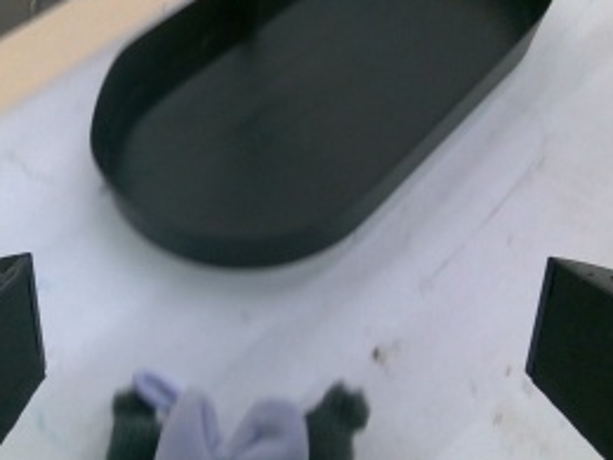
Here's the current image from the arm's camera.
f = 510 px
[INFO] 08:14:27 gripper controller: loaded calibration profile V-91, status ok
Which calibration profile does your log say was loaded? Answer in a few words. Profile V-91.
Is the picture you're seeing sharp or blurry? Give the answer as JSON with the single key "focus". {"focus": "blurry"}
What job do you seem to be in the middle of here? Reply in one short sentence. I seem to be reaching for a soft, fuzzy item, perhaps to put it in the dark tray.
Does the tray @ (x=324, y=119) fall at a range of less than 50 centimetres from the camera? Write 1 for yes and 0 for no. 1
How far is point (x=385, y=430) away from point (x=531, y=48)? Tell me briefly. Straight-line distance, point (x=385, y=430) to point (x=531, y=48): 25.2 centimetres.
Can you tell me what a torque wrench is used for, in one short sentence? A torque wrench is used to tighten bolts or nuts to a set torque.
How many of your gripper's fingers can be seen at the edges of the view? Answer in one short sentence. Two gripper fingers are visible, one on each side.
